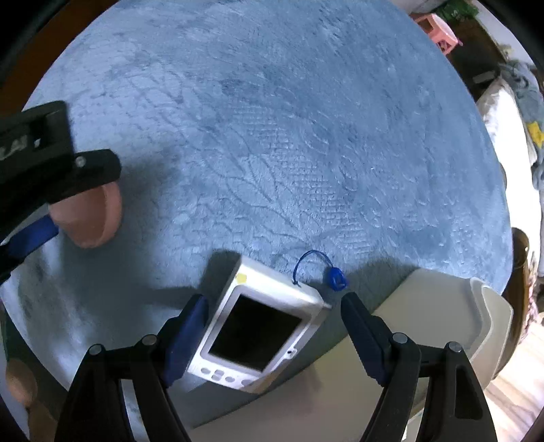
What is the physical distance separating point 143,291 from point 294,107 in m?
0.132

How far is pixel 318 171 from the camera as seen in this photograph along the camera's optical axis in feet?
0.337

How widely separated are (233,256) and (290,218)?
1.37 inches

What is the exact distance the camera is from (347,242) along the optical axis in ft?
0.371

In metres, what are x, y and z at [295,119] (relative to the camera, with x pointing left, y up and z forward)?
(-0.011, 0.062, 0.095)

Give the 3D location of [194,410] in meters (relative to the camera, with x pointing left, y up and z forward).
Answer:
(0.070, -0.148, 0.128)

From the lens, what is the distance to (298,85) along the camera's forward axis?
0.298 feet

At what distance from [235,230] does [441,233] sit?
5.86 inches

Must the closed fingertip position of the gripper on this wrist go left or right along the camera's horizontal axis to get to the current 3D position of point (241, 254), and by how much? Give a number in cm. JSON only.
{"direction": "left", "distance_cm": 1.8}

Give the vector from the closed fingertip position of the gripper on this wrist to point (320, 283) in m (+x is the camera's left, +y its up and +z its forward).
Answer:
(-0.025, 0.012, -0.012)

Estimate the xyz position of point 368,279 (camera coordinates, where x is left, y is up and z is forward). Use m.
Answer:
(-0.058, -0.024, 0.121)

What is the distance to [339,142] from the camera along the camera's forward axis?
10.1cm

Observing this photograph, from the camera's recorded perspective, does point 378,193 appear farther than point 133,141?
Yes

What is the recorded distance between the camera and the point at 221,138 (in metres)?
0.092

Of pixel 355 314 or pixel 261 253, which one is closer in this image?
pixel 355 314

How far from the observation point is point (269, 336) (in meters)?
0.101

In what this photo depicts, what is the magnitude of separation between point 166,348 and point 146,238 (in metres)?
0.060

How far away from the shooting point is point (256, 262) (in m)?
0.101

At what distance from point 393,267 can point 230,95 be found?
5.60 inches

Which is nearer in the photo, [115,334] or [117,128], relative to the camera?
[117,128]

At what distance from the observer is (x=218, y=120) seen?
9.0cm

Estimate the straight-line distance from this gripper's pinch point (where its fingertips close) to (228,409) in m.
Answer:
0.114

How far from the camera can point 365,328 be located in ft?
0.245

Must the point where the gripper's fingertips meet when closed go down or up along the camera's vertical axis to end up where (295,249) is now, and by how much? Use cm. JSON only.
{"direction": "up", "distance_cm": 3.2}

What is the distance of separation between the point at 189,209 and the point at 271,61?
9.5cm
